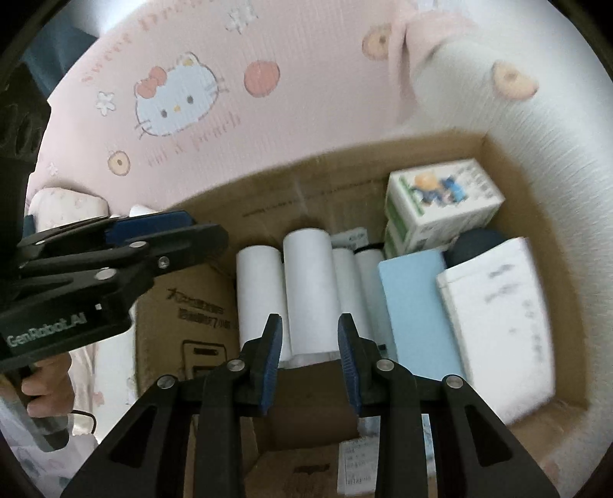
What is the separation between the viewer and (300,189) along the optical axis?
0.538 feet

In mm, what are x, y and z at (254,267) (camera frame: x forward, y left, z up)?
(203, 45, -9)

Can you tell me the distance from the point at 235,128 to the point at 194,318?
0.358 m

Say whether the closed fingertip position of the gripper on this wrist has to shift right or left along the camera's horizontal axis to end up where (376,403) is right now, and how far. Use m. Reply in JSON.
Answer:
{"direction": "right", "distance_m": 0.022}

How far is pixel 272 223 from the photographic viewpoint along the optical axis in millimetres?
190

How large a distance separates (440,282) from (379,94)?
36.6 cm

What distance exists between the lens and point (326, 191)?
169mm

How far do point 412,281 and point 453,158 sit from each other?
103 mm

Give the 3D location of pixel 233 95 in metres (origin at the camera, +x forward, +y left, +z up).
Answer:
(0.335, 0.131, 0.289)

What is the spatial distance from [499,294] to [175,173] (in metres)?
0.549

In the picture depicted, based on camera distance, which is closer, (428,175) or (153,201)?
(428,175)

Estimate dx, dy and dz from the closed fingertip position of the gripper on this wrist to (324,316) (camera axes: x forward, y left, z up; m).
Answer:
(0.048, -0.013, -0.009)

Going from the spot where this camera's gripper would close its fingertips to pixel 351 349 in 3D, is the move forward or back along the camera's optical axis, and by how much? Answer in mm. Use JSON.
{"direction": "back", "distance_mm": 41}

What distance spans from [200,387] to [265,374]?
0.025 metres

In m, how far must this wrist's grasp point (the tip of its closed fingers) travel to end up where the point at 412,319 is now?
0.074

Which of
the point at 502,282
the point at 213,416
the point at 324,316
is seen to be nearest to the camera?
the point at 213,416

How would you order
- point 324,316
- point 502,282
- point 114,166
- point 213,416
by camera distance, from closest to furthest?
point 213,416, point 502,282, point 324,316, point 114,166

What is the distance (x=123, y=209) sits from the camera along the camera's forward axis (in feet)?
1.523

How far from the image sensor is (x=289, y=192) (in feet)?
0.541

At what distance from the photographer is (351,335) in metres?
0.096

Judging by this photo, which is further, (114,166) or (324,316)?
(114,166)

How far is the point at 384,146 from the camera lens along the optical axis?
0.141 meters

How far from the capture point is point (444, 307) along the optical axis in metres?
0.144

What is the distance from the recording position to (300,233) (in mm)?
200

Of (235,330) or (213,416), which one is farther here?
(235,330)

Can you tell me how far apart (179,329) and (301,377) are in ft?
0.560

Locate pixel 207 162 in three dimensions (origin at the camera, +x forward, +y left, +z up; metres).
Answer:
(0.421, 0.201, 0.191)
